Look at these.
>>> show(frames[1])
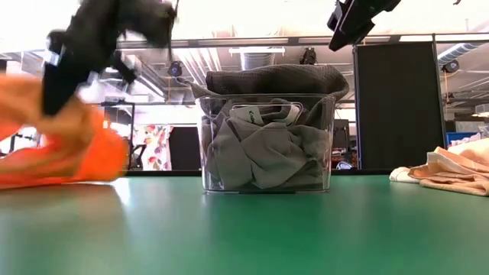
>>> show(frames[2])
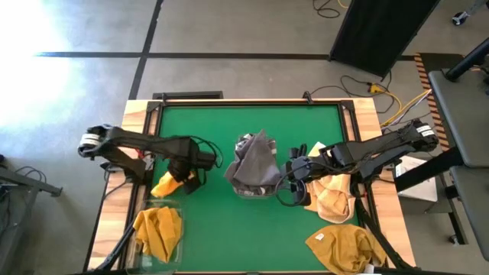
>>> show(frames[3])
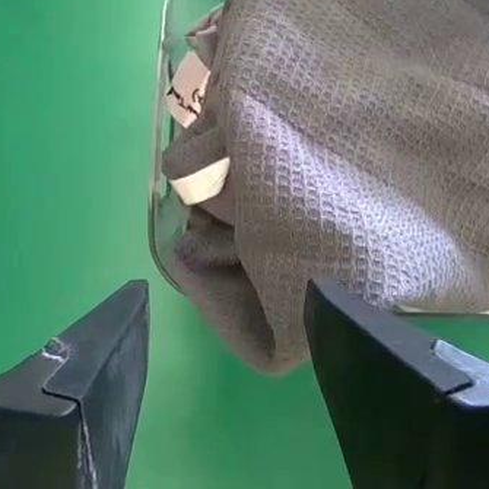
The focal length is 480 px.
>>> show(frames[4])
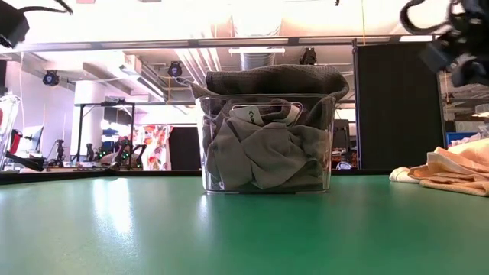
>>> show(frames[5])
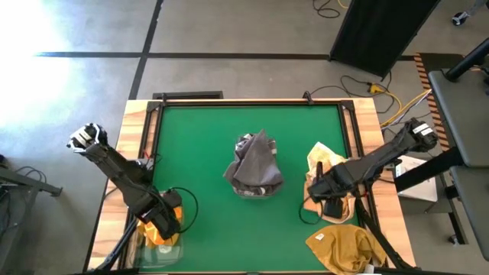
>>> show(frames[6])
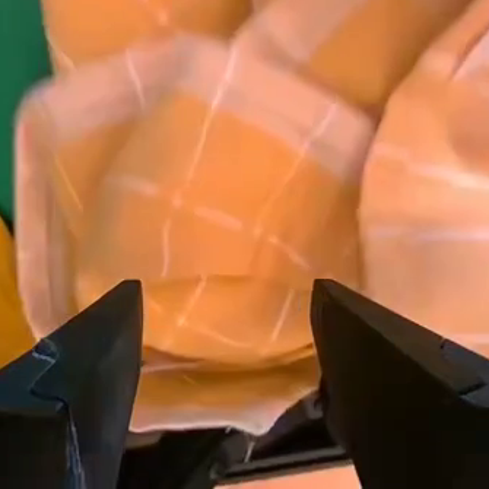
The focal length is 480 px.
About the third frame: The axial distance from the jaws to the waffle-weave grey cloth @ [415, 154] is 8.5 centimetres.
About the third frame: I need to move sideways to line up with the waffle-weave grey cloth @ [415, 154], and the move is 7.4 centimetres to the right.
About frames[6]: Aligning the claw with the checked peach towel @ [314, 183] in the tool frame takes 2.9 centimetres to the right and 1.4 centimetres up.
